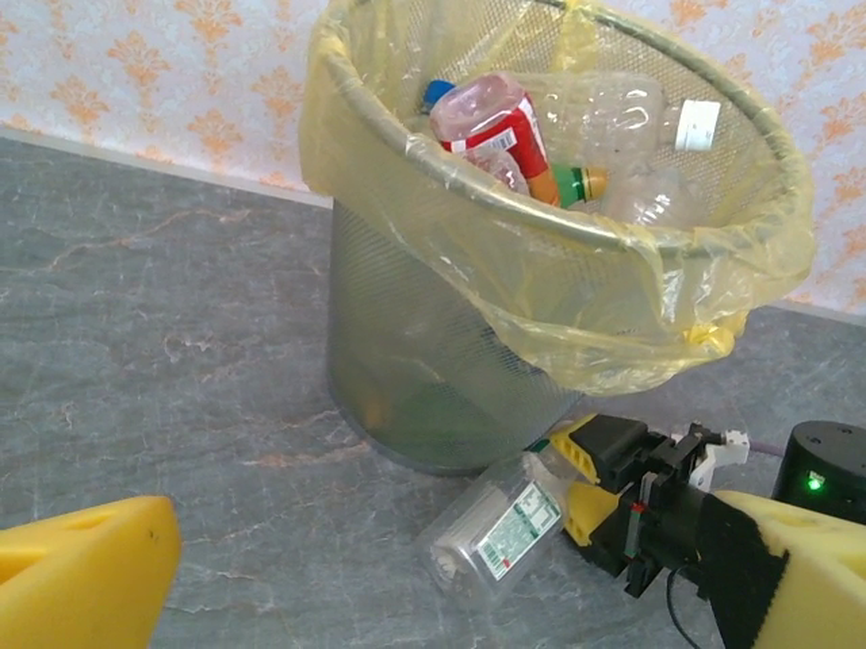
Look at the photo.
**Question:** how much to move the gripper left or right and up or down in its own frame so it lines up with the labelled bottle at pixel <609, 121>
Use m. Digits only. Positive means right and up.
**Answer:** (0.119, 0.041)

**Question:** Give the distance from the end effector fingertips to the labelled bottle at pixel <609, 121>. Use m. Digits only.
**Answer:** 0.342

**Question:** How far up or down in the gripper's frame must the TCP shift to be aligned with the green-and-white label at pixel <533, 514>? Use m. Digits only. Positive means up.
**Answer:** -0.207

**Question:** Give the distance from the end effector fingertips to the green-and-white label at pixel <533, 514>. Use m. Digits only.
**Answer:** 0.301

